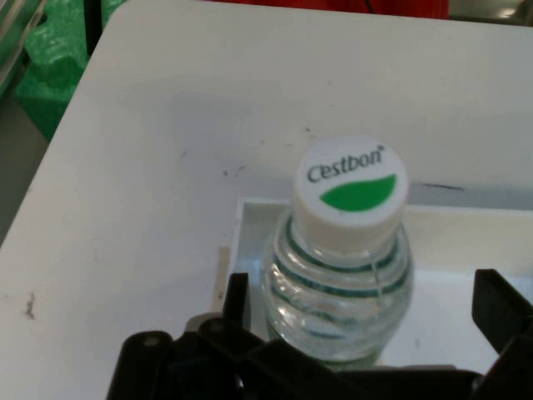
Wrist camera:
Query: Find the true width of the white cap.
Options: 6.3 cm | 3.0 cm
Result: 3.0 cm
